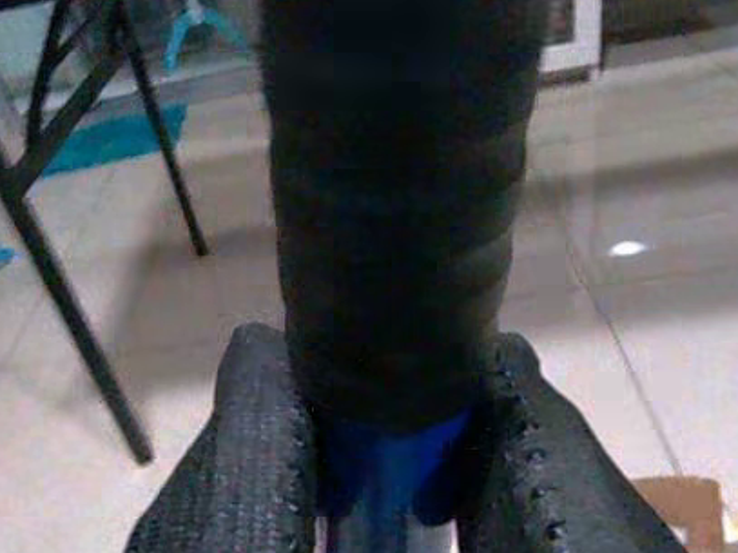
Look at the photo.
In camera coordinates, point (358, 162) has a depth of 0.06 metres.
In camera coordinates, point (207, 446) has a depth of 0.07 metres.
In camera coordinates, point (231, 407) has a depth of 0.07 metres.
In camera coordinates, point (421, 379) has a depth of 0.07 metres.
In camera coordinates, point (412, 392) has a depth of 0.07 metres.
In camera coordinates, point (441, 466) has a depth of 0.08 metres.
